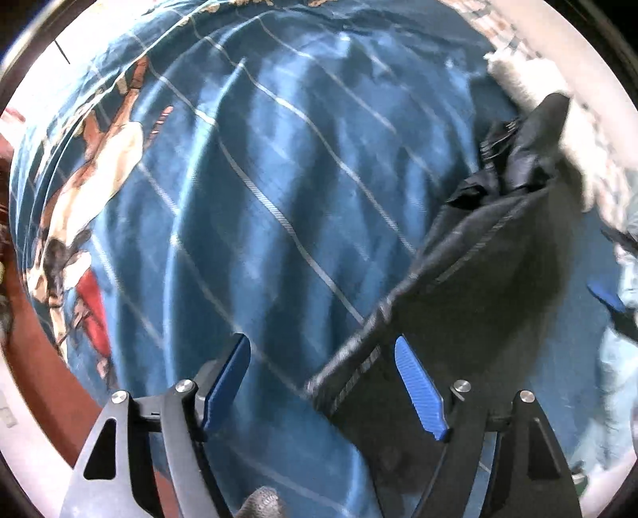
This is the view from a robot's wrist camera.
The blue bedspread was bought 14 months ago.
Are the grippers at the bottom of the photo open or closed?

Open

Which of point [370, 95] and point [128, 199] is at the front, depth-wise?

Point [128, 199]

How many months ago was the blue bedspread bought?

The blue bedspread was bought 14 months ago.

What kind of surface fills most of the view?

A bed with a blue patterned cover

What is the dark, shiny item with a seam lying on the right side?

A black leather-like garment

What depth would a depth sensor at the camera report for the blue bedspread at [259, 199]? (in inches)

5.9 in

